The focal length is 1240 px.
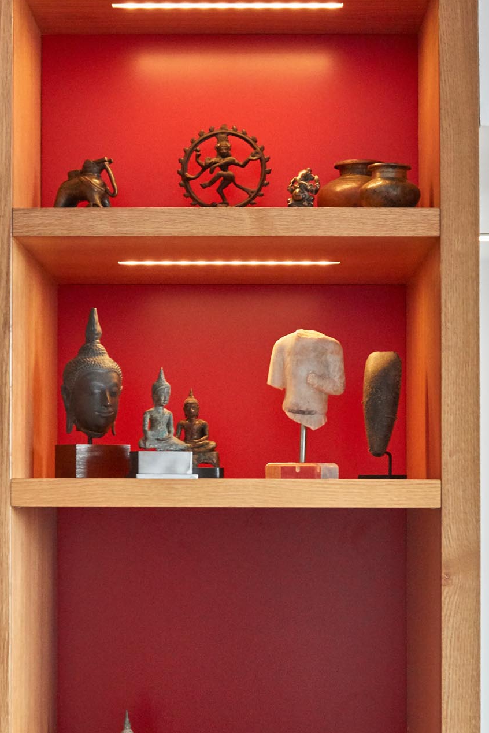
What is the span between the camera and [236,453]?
88.9 inches

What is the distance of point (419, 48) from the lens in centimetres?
225

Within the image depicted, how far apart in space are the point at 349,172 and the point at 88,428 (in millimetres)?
602

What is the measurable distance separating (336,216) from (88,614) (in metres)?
0.87

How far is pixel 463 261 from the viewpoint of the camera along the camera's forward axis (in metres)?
1.90

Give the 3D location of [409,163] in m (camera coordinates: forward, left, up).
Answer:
(2.30, -0.30, 0.37)

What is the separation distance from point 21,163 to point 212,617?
2.85 ft

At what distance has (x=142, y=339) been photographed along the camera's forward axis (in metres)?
2.28

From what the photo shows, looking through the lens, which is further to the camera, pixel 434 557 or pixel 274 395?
pixel 274 395

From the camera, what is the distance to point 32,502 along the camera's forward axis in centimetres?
189

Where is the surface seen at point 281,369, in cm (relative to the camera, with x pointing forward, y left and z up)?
(207, -6, -1)

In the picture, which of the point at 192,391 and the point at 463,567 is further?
the point at 192,391

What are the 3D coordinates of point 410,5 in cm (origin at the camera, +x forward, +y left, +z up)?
(212, -28, 60)

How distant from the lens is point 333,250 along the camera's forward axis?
204 centimetres

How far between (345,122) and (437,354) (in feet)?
1.85

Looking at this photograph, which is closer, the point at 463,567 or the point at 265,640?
the point at 463,567

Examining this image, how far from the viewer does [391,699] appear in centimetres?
221

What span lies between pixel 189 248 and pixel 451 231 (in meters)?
0.42

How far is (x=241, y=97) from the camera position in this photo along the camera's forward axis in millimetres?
2288

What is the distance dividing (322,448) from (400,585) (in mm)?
291

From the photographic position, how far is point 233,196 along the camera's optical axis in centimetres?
225
